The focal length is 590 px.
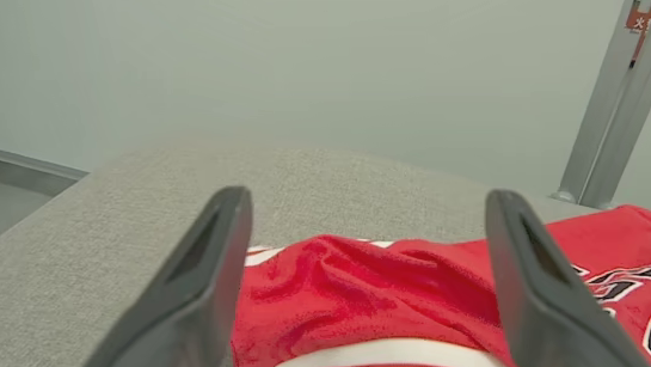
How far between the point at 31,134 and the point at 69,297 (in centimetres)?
77.5

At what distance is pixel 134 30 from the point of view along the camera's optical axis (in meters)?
0.861

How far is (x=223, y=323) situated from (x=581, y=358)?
0.167 ft

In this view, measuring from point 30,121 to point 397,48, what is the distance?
0.627 m

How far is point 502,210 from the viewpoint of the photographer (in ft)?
0.319

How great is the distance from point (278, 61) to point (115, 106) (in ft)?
0.948

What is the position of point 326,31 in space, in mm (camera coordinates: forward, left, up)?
(785, -2, 205)

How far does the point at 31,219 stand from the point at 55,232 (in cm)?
3.9

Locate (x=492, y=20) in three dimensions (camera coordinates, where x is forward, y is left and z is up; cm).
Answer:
(72.2, -21.0, 20.4)

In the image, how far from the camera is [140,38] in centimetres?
86.5

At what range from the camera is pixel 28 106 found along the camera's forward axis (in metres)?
0.973

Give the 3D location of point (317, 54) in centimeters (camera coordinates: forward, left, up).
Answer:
(80.2, 1.1, 17.8)

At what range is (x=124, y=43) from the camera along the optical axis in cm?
87.6

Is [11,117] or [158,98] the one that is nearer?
[158,98]

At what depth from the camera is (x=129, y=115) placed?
0.926 metres

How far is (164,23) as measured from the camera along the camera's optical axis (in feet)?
2.766

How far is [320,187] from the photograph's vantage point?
1.480 ft

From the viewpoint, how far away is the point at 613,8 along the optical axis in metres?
0.679

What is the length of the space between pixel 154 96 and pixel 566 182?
2.018 ft
